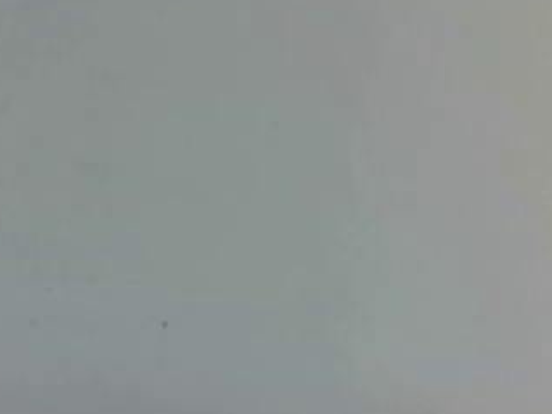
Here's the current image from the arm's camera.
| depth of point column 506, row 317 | 372mm |
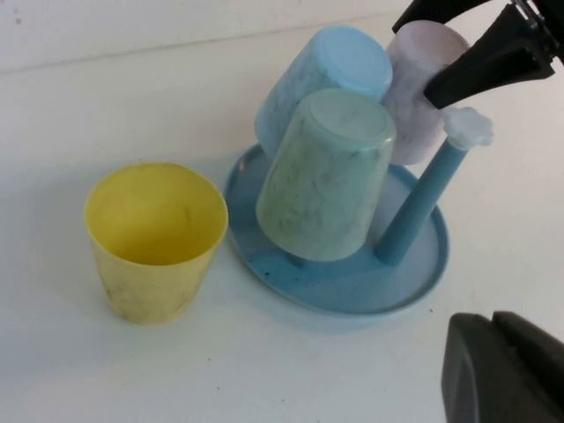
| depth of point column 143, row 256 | 375mm |
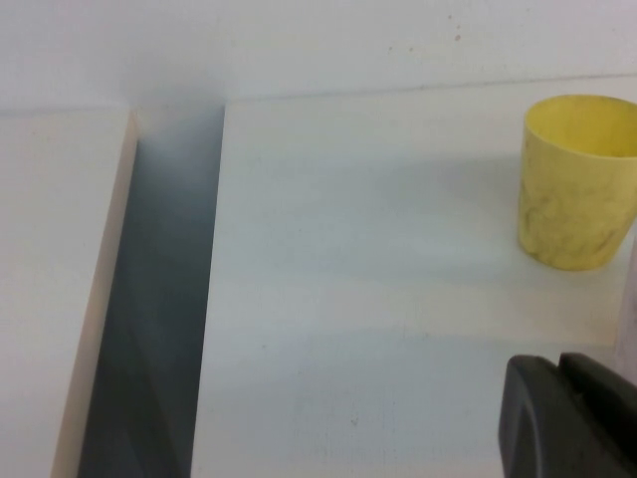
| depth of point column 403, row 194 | 453mm |
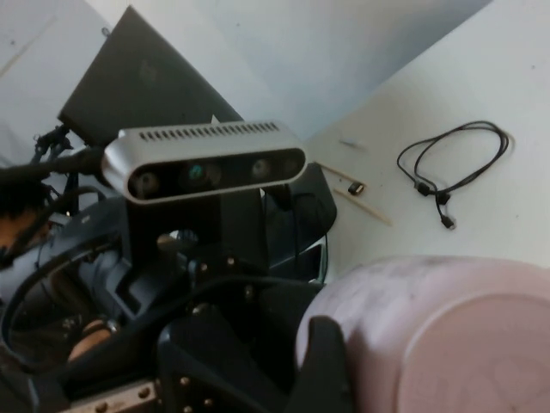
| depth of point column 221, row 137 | 217mm |
